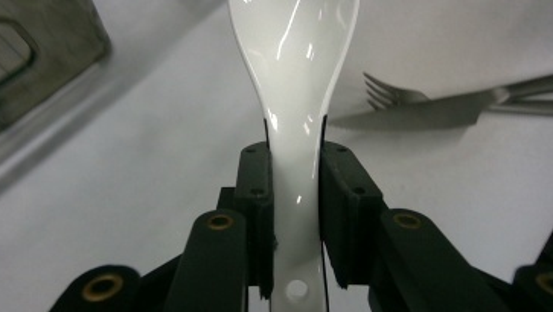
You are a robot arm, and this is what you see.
Query: what is distance of the white ceramic spoon at <294, 55> to the camera
Measure in centimetres.
Result: 9.0 cm.
Query: Give the depth of the surface at <86, 90> relative to the camera. Measure in centimetres.
Result: 17.2 cm.
Query: Looking at this photo, would you say the surface at <377, 265> is nearer to the camera than the surface at <253, 90>?
Result: Yep.
Query: Quick one: depth of the surface at <194, 101> (centimetres)?
Result: 18.3 cm.
Query: How far back from the lens is the surface at <153, 226> (centimetres)?
Result: 16.4 cm.
Query: please estimate depth for the surface at <115, 111>
Measure in centimetres.
Result: 17.3 cm.
